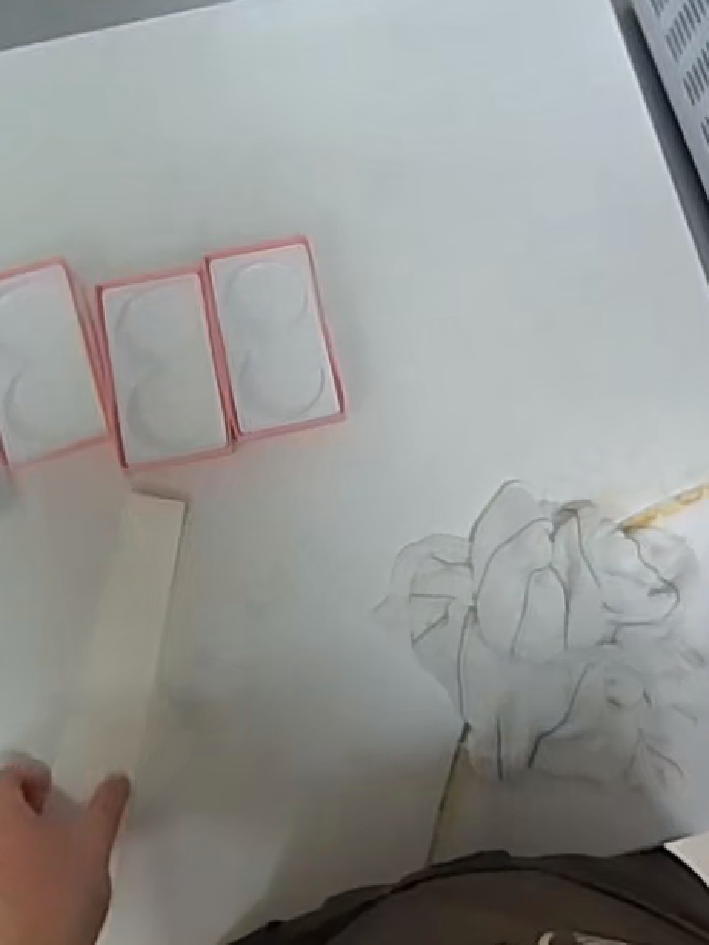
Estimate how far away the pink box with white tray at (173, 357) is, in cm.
65.1
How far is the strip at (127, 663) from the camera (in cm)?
61.5
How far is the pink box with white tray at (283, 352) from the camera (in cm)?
65.9
